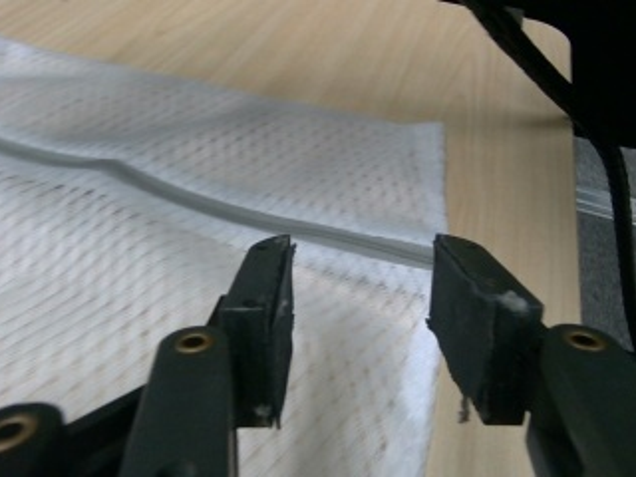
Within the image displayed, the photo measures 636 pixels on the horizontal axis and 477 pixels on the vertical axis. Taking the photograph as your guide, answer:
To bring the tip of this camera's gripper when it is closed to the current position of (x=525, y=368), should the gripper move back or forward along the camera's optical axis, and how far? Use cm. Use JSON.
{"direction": "back", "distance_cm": 3.9}

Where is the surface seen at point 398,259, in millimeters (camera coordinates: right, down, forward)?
(32, 8, 168)

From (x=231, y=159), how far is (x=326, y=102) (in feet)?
0.239

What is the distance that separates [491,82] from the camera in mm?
265

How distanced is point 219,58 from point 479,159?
165 millimetres

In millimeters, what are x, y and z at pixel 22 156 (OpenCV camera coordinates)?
(-132, -37, 195)

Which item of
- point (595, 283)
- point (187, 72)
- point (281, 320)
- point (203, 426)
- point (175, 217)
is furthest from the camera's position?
point (595, 283)

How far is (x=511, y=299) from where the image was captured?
7.2cm

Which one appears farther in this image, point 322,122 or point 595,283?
point 595,283

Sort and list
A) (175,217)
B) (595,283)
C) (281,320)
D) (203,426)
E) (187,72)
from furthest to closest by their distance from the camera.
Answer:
(595,283)
(187,72)
(175,217)
(281,320)
(203,426)

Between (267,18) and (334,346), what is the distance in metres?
0.247

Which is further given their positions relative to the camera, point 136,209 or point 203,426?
point 136,209

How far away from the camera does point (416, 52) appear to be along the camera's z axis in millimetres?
282

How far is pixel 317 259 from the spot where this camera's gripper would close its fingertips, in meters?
0.056

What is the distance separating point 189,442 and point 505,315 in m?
0.052

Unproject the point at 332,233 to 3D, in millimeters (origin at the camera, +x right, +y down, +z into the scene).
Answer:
(6, -2, 174)

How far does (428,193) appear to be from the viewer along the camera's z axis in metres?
0.193

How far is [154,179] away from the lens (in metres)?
0.187

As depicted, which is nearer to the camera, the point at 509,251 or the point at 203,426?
the point at 203,426

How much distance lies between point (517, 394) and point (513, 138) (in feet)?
0.629

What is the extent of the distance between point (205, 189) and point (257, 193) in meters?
0.022

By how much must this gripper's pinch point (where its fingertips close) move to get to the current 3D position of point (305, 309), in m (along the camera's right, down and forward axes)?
(-0.018, 0.019, 0.042)

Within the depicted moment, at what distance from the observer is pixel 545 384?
0.066 meters

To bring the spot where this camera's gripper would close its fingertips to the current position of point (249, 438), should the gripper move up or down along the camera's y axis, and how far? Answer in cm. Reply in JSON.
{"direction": "down", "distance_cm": 5.2}

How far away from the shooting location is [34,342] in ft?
0.458

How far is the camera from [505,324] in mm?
71

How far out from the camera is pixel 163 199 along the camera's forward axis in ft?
0.590
